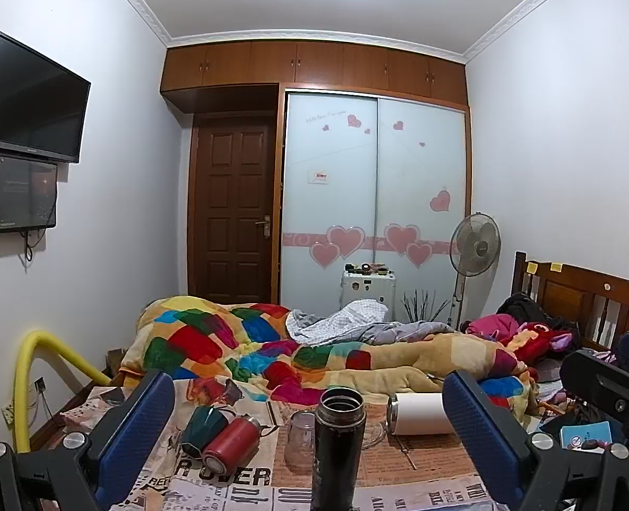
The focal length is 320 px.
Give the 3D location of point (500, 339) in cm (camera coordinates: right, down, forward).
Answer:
(91.0, 38.8, 134.0)

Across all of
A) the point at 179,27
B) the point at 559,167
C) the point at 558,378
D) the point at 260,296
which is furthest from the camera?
the point at 260,296

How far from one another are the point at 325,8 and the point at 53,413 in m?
2.965

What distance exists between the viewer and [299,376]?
935mm

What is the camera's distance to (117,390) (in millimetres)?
764

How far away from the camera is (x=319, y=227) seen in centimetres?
243.3

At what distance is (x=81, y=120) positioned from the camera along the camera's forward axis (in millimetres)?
1192

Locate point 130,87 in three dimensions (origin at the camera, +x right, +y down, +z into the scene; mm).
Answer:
(-1240, -1185, 1727)

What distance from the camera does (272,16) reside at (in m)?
1.934

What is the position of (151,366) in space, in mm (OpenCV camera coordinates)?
(-507, 337, 863)

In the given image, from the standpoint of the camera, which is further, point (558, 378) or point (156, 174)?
point (156, 174)

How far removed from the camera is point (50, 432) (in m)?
0.929

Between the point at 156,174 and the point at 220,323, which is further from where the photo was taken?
the point at 156,174

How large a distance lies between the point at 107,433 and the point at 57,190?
1.659 m

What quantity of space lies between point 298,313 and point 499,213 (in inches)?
62.99

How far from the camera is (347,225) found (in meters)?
2.434

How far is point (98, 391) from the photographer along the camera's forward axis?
2.410ft

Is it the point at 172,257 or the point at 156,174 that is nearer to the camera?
the point at 156,174

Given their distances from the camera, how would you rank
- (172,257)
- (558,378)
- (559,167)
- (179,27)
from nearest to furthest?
(558,378)
(559,167)
(179,27)
(172,257)

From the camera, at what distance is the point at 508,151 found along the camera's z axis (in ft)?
6.004

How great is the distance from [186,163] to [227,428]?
9.642 feet

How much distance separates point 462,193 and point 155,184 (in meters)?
2.519

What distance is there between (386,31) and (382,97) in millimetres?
593
